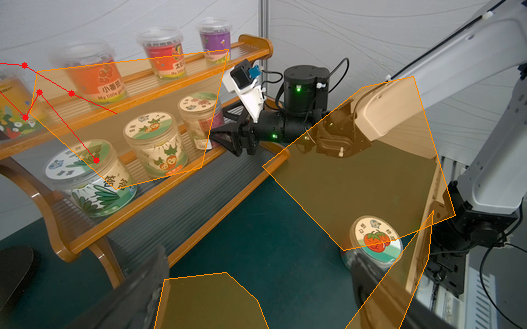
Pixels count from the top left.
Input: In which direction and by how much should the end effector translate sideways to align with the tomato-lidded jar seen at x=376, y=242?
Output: Looks like 20.6cm to the right.
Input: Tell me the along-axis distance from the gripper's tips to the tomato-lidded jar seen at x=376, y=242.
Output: Estimated 16.8cm.
